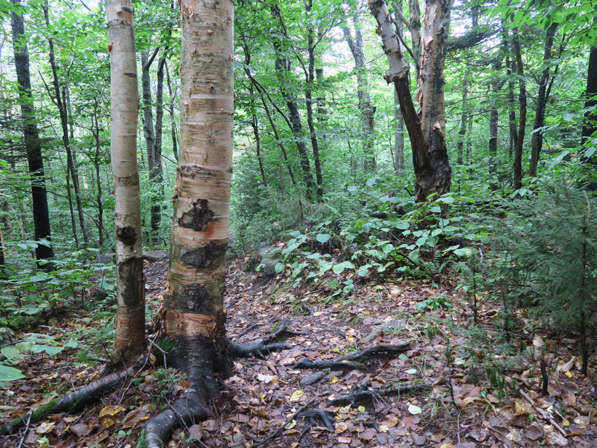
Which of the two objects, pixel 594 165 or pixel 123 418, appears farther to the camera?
pixel 594 165

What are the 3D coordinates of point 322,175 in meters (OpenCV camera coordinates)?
(0.73, -1.46, 9.57)

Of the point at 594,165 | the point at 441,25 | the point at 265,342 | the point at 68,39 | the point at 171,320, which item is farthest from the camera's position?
the point at 68,39

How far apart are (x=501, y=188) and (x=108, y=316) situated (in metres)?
8.29

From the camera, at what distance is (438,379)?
255 centimetres

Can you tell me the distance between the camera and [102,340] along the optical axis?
3.34 meters

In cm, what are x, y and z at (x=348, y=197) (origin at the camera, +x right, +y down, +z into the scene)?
(104, -56, 664)

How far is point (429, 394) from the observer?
245 cm

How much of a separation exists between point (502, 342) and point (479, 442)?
105 cm

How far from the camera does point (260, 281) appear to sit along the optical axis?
6459mm

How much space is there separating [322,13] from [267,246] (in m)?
5.71

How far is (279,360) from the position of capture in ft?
10.6

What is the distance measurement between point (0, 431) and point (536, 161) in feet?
28.7

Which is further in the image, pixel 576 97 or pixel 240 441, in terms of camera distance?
pixel 576 97

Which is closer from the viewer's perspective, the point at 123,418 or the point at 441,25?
the point at 123,418

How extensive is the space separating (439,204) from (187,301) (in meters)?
3.95

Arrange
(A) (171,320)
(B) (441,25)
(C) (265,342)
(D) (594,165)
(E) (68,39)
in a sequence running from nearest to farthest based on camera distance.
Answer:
(A) (171,320) < (C) (265,342) < (D) (594,165) < (B) (441,25) < (E) (68,39)

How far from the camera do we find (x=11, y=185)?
691 cm

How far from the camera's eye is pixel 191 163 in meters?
2.48

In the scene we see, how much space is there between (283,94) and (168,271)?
6.61 metres

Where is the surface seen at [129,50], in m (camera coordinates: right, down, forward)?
(-1.52, -1.56, 2.90)

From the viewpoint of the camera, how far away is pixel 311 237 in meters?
5.84

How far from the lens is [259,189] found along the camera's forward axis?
9.10 meters
